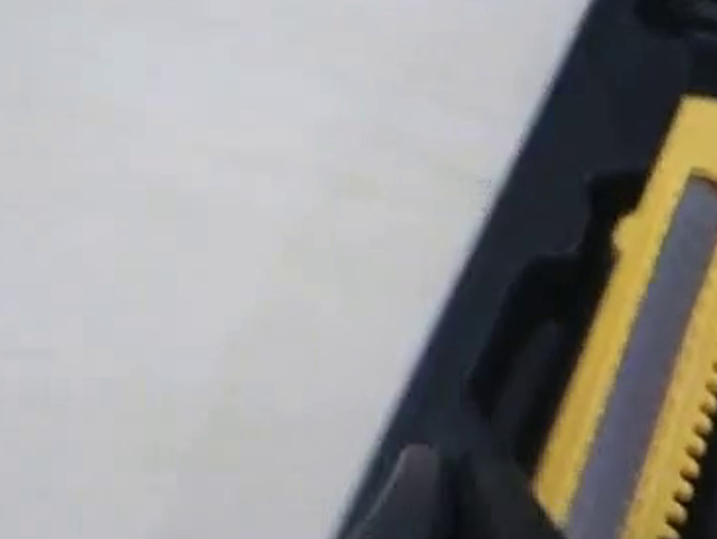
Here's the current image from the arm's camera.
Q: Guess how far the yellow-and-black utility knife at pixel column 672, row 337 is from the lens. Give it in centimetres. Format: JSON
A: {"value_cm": 16.5}
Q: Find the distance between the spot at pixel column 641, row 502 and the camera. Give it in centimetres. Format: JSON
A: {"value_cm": 15.2}
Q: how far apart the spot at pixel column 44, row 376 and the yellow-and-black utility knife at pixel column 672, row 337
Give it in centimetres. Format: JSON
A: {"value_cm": 13.2}
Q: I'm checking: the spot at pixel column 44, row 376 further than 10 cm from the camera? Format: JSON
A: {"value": true}
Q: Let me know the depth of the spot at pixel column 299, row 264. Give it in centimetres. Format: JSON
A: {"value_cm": 22.2}
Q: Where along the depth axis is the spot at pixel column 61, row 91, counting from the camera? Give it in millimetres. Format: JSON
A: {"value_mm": 259}
